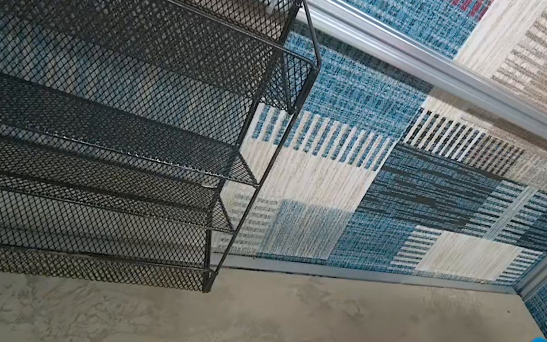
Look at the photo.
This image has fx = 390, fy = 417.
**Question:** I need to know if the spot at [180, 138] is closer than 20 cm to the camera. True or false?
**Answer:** false

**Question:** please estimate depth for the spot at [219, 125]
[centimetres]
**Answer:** 47 cm

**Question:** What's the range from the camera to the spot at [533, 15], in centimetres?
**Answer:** 44 cm

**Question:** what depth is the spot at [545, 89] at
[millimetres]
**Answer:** 516 mm

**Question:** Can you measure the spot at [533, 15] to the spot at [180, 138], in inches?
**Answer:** 18 in

